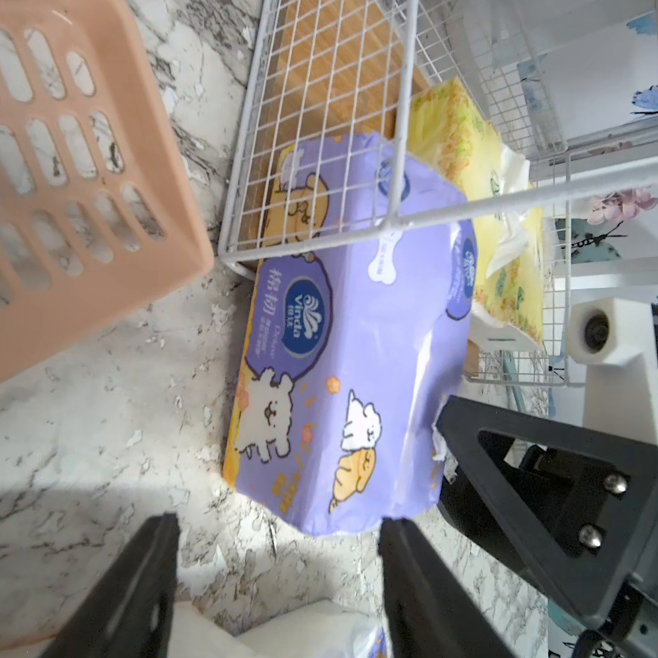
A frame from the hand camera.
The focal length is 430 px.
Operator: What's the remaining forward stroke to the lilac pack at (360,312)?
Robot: Close to 2.7in.
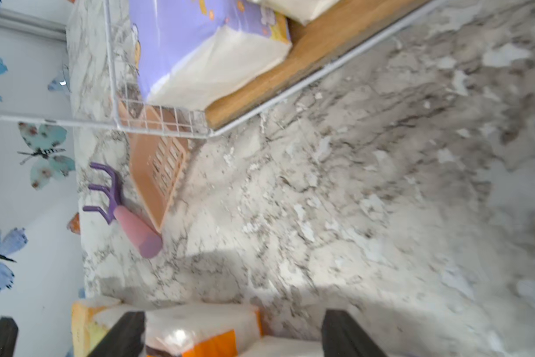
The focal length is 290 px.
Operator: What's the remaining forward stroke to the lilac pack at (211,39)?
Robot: Close to 3.4in.
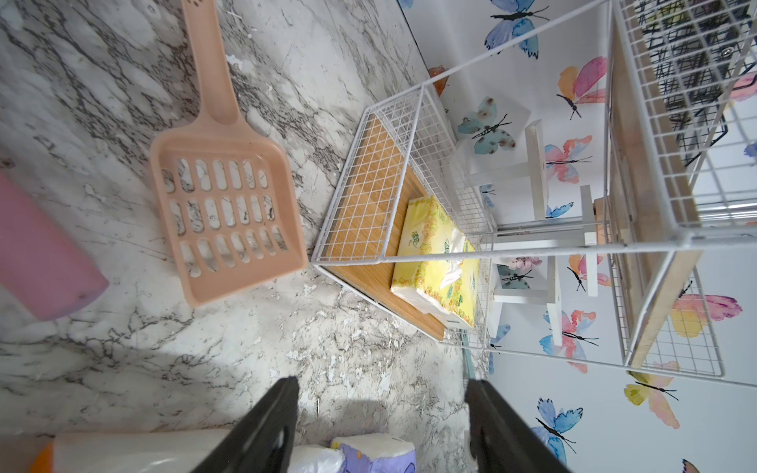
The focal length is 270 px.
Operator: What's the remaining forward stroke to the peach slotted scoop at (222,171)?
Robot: Close to 4.8in.
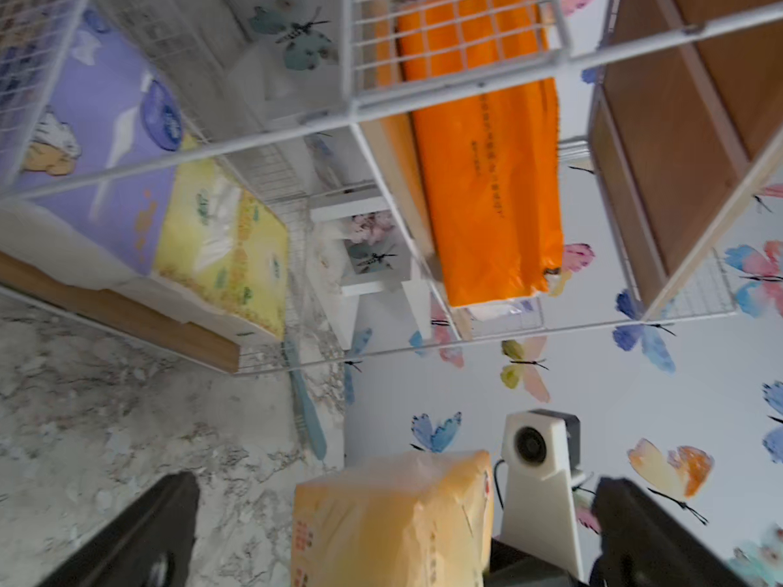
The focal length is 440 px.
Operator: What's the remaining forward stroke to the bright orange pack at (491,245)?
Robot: Close to 8.0in.
